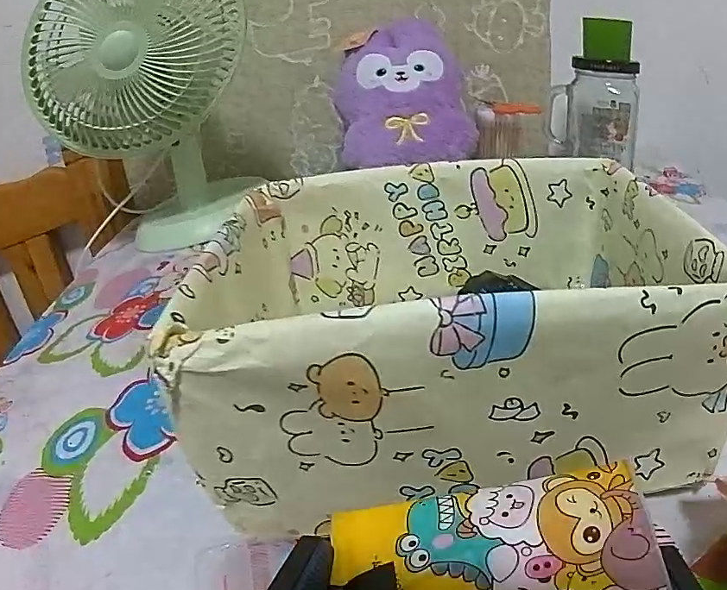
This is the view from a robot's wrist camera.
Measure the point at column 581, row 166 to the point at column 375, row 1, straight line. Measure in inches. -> Roughly 17.3 inches in a straight line.
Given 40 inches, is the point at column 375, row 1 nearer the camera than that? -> yes
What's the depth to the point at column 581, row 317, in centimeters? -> It's 13.4 centimeters away.
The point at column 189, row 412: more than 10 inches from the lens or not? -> no
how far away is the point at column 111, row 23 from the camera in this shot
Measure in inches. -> The depth is 14.8 inches.
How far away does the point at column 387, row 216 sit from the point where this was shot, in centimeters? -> About 27.7 centimeters from the camera.
